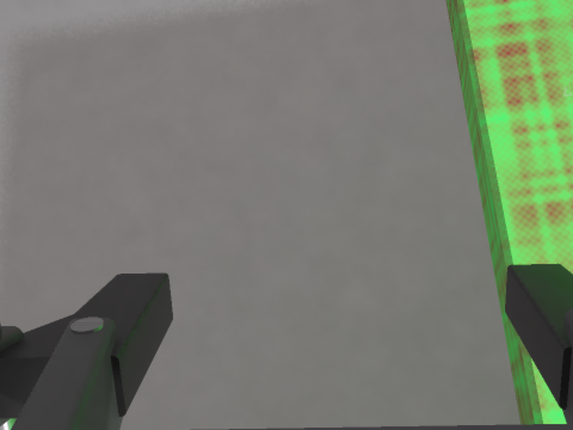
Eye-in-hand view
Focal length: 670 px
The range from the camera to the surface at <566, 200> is 0.20 m.
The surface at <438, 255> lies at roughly 1.08 m from the camera.
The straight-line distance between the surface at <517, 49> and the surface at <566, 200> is 0.06 m.
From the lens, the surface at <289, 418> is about 1.03 m away.
